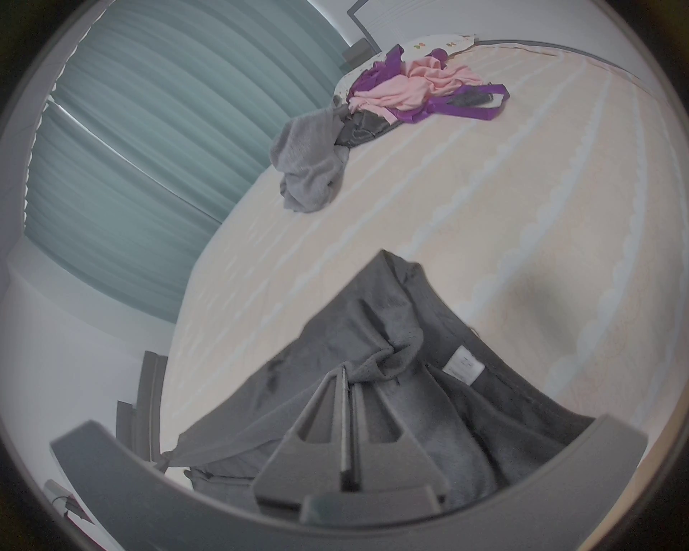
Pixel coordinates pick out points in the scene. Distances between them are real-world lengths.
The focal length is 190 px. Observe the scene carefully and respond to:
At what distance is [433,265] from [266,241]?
13.56 inches

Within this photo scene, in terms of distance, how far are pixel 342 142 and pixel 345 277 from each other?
31.7 centimetres

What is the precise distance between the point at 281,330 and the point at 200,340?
395mm

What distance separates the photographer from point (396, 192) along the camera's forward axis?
21.0cm

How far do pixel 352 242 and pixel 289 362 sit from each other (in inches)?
5.89

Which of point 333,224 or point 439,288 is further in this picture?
point 333,224

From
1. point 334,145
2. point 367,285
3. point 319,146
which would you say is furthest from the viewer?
point 334,145

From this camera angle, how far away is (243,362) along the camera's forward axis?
0.799 ft

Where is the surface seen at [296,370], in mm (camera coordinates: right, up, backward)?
(-46, -94, -168)

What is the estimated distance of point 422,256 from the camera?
0.155 m

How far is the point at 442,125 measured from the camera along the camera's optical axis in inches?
8.47

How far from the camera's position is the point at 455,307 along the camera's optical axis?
121mm

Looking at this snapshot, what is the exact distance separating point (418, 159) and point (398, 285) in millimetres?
184

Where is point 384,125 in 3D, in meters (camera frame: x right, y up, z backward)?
(0.080, 0.295, -0.301)

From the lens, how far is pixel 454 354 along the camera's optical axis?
0.348 feet

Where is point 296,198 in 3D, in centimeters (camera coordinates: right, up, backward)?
(-7.7, 12.7, -28.9)

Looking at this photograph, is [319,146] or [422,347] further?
[319,146]

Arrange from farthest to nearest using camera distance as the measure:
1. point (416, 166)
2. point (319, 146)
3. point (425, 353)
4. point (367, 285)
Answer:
point (319, 146) > point (416, 166) > point (367, 285) > point (425, 353)

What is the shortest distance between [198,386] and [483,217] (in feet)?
1.939

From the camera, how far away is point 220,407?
0.226 metres

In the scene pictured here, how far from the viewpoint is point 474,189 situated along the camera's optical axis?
5.79 inches

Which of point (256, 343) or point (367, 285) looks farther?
point (256, 343)

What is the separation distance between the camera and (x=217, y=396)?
256 mm
